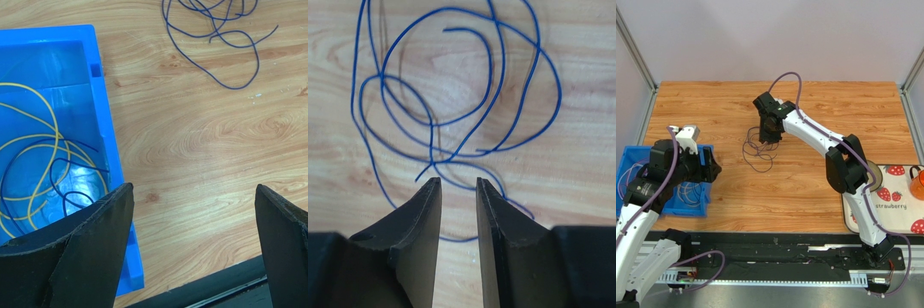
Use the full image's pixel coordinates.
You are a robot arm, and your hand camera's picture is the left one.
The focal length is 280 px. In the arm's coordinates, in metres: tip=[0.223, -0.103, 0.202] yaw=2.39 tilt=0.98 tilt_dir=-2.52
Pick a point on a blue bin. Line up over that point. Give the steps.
Blue bin: pixel (14, 39)
Going straight down, the gripper lands at: (150, 184)
Offset right in the picture ≈ -0.116 m
Offset up in the picture ≈ 0.108 m
Picture right, in the arm's axes = (cos(yaw), sin(yaw)) = (cos(2.39), sin(2.39)) = (-0.731, 0.683)
Picture up, in the arm's axes = (-sin(yaw), cos(yaw)) = (-0.683, -0.731)
Move = offset right * picture right + offset up * picture up = -0.116 * (-0.731, 0.683) + 0.108 * (-0.683, -0.731) = (0.011, -0.158) m
New position = tip + move = (0.223, -0.103) + (0.011, -0.158) = (0.234, -0.261) m
Distance to move = sqrt(0.011^2 + (-0.158)^2) = 0.158 m
Lined up to begin with (within 0.02 m)? 0.158 >= 0.02, so no
